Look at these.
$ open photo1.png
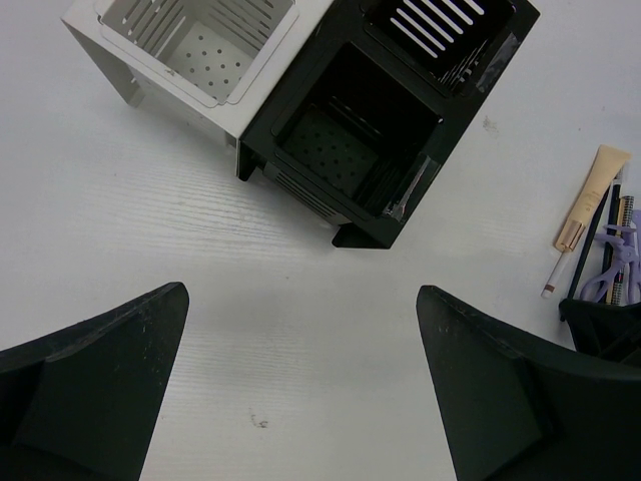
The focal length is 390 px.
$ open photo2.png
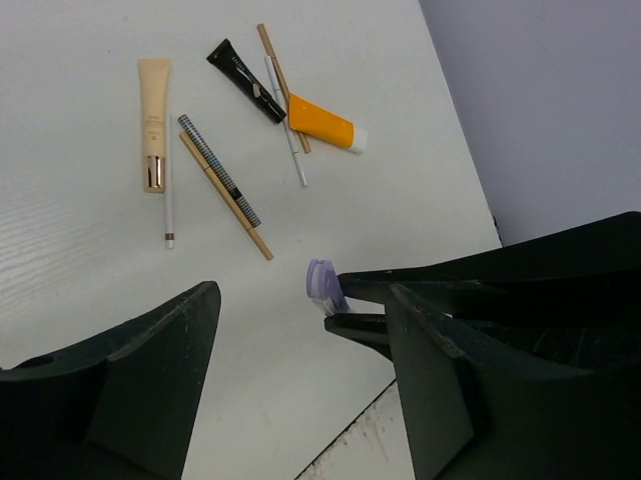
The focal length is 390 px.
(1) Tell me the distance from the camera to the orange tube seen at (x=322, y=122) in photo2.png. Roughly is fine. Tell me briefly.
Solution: 457 millimeters or so.
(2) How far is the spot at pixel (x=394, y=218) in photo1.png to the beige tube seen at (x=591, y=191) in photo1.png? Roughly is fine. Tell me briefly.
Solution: My estimate is 286 millimeters.
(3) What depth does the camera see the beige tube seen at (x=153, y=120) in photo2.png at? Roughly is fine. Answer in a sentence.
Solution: The beige tube seen at (x=153, y=120) in photo2.png sits about 343 millimeters away.
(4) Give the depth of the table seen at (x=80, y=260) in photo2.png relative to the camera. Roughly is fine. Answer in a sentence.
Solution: The camera is 312 millimeters from the table seen at (x=80, y=260) in photo2.png.
